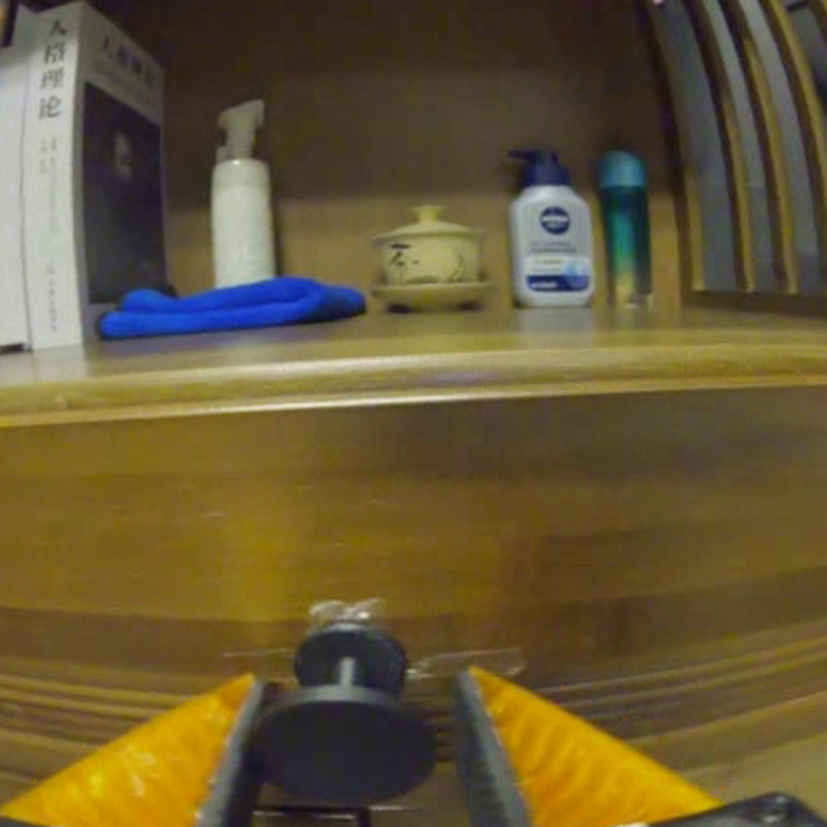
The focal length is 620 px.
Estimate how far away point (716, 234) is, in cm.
39.1
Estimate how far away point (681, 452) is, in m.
0.126
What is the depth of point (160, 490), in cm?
13.1
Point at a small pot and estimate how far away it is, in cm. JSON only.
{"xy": [426, 251], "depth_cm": 39.0}
